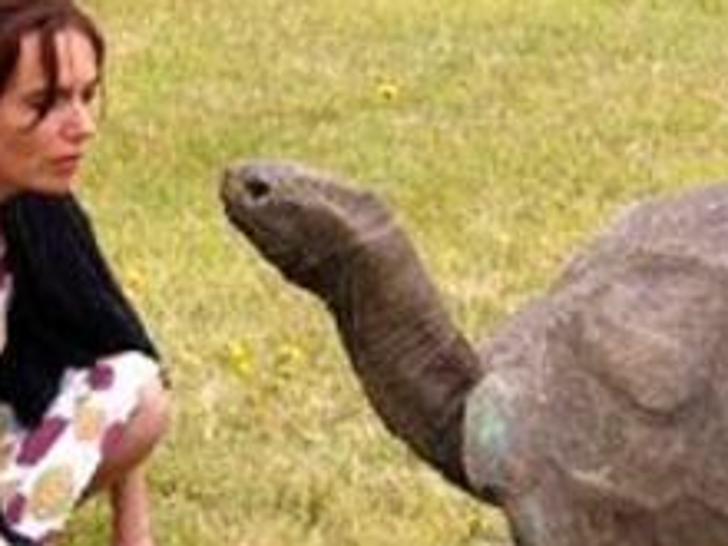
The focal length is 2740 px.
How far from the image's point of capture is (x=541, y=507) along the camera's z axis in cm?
365

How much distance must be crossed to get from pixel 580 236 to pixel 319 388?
1392mm

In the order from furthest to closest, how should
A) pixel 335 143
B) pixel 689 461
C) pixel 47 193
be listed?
pixel 335 143
pixel 47 193
pixel 689 461

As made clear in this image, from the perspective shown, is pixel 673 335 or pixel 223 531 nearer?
pixel 673 335

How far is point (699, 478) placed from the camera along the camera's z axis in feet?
11.5

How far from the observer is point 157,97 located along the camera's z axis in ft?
30.3

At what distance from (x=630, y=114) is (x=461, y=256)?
72.0 inches

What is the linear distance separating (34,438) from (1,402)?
9 centimetres

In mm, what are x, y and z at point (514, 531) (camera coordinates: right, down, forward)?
(205, 352, 3730)

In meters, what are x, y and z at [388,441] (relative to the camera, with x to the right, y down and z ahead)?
(0.05, 0.35, 5.73)

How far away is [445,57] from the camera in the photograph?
981 centimetres

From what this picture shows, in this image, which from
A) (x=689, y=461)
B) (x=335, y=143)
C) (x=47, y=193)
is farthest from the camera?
(x=335, y=143)

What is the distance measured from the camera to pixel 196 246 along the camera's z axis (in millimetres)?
7359

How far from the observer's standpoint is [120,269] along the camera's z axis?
7.16 meters

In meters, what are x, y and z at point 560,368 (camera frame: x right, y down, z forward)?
(0.27, 0.13, 3.71)

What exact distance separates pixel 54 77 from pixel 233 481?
140cm

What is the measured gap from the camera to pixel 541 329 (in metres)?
3.81

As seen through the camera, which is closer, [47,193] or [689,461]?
[689,461]

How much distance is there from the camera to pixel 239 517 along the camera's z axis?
17.6 ft

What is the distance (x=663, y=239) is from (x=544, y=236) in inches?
139

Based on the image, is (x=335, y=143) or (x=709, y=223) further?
(x=335, y=143)

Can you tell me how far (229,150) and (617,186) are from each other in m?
1.33

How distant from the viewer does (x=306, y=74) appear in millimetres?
9590
